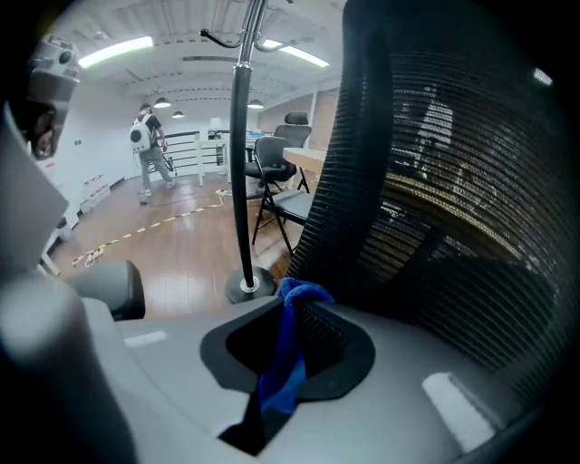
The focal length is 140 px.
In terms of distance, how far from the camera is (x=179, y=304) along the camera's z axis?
586 millimetres

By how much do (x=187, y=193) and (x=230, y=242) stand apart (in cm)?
146.3

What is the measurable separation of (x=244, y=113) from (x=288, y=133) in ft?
4.753

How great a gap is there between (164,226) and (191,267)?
73.0cm

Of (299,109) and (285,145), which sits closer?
(285,145)

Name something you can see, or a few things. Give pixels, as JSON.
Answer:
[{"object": "blue cloth", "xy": [287, 348]}, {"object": "chair", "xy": [435, 180]}]

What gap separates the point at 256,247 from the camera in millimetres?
1064

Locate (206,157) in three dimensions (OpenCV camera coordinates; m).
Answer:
(-2.003, -1.695, 2.689)

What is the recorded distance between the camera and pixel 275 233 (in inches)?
49.32

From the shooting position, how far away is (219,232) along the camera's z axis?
1.156 m

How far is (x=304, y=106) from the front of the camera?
10.566 ft

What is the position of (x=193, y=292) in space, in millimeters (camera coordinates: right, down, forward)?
(-585, 376, 672)

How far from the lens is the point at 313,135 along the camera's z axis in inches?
136.19

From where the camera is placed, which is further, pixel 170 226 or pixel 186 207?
pixel 186 207

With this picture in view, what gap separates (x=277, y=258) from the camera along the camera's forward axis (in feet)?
3.290

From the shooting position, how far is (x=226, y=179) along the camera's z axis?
2.437 m

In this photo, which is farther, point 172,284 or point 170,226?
point 170,226

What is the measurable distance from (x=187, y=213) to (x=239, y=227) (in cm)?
130.4
